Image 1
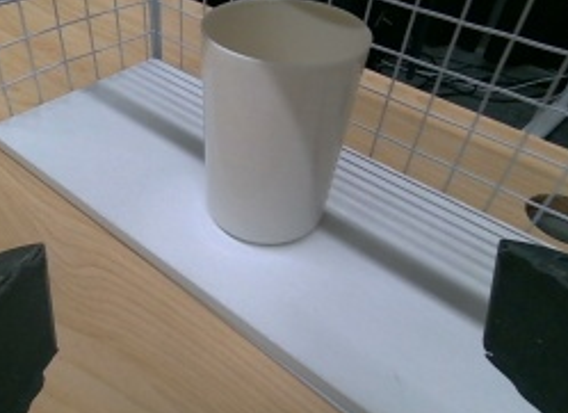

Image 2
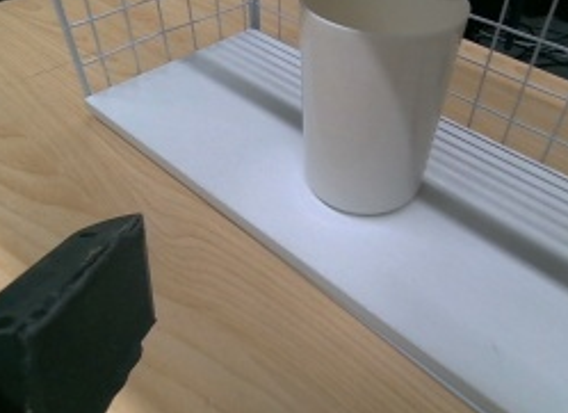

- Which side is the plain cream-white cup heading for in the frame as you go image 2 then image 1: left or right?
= left
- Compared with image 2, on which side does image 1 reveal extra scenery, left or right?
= right
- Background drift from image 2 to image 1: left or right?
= left
